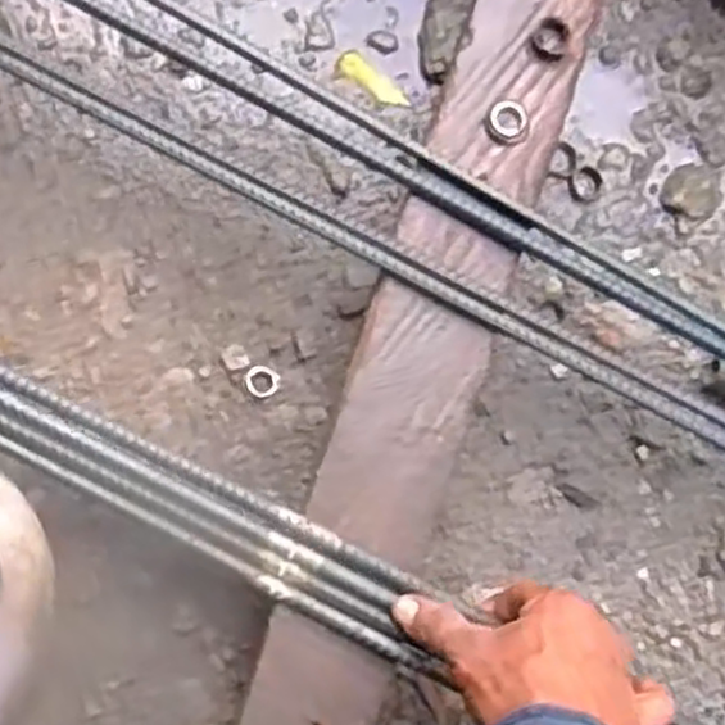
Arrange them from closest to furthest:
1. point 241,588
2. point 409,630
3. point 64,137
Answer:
1. point 409,630
2. point 241,588
3. point 64,137

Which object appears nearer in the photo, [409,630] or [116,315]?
[409,630]

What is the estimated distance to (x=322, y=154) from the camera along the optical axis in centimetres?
65.2

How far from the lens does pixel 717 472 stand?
0.644 m

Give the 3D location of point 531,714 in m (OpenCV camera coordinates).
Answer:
(0.072, 0.150, 0.428)

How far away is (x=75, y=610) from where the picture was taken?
55.6 cm

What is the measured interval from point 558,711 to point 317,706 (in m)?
0.156

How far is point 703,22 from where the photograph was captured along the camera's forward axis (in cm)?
68.8

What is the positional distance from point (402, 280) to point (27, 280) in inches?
9.63

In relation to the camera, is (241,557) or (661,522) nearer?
(241,557)

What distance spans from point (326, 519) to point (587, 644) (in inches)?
6.18

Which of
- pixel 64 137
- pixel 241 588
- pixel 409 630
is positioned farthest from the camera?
pixel 64 137

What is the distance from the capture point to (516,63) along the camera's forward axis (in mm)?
606

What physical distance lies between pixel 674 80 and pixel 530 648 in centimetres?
42.0

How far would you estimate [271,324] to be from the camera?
62.8cm

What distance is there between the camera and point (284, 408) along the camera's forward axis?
0.613 metres

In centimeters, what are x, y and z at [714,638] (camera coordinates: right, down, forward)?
(21.6, 17.0, 62.5)

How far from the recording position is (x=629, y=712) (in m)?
0.473

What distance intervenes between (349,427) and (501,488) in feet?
0.412

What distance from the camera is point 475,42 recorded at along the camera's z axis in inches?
23.66

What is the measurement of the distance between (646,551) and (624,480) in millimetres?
46

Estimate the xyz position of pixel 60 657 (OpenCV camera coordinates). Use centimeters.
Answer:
(-17.1, 16.8, 54.7)
